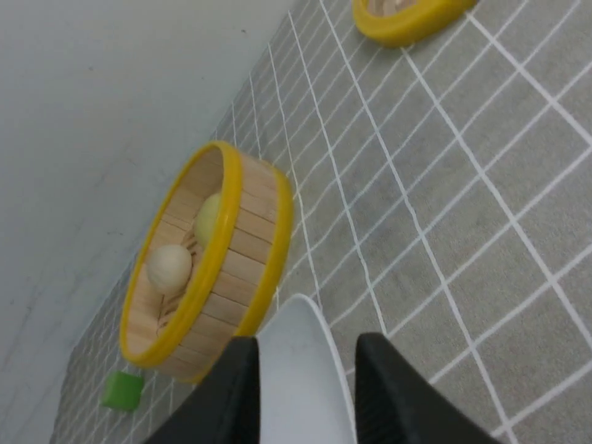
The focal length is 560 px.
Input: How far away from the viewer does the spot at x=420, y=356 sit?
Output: 11.6 inches.
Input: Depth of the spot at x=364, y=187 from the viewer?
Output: 16.1 inches.
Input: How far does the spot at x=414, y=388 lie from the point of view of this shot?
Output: 3.6 inches.
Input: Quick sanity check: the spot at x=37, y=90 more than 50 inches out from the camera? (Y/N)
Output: N.
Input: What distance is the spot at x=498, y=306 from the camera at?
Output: 10.4 inches.
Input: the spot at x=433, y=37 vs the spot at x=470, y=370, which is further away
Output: The spot at x=433, y=37.
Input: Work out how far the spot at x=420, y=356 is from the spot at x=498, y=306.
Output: 2.1 inches.
